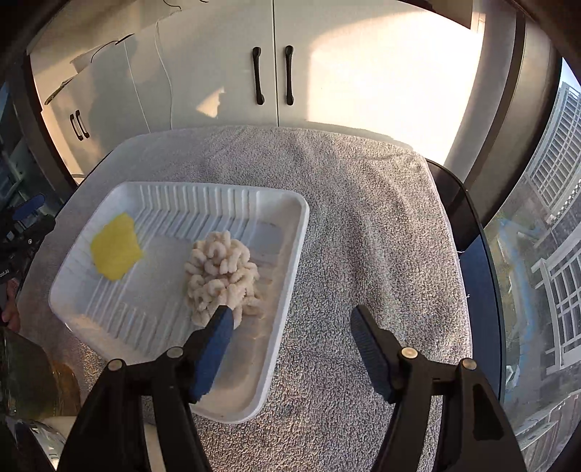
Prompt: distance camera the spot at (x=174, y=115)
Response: 16.7 in

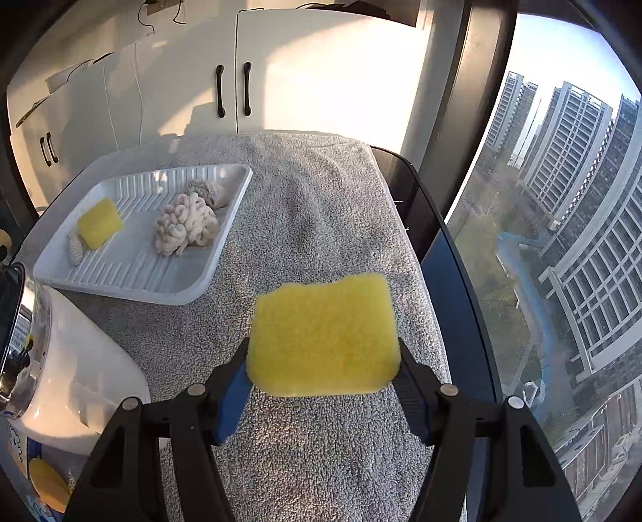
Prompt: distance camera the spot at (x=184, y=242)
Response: 7.6 in

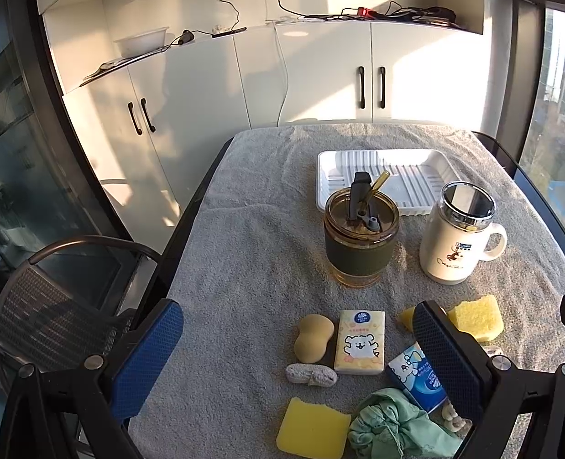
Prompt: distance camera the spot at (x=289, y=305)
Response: 14.1 in

